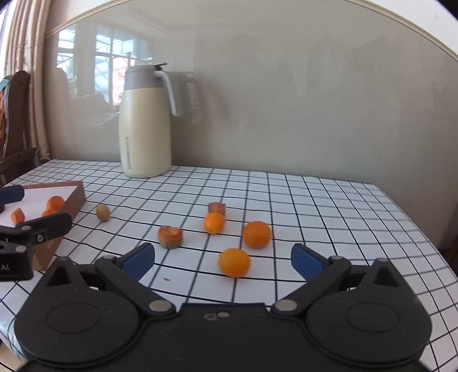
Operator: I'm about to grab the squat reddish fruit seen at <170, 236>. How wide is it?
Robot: 0.036 m wide.
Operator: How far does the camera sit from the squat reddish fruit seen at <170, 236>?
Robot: Somewhere near 0.275 m.
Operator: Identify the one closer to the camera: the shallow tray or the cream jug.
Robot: The shallow tray is nearer the lens.
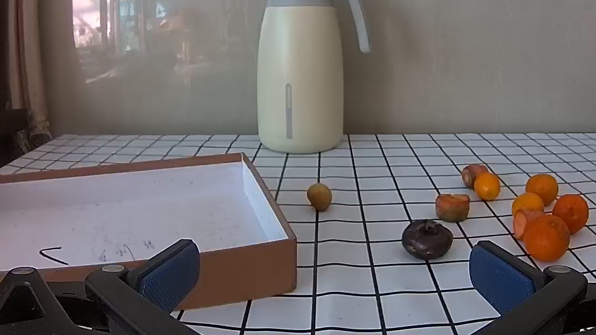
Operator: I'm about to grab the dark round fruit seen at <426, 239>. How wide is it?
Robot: 0.044 m wide.
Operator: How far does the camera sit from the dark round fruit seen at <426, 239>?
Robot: Somewhere near 0.337 m.
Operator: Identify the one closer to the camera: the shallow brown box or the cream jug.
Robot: The shallow brown box is nearer the lens.
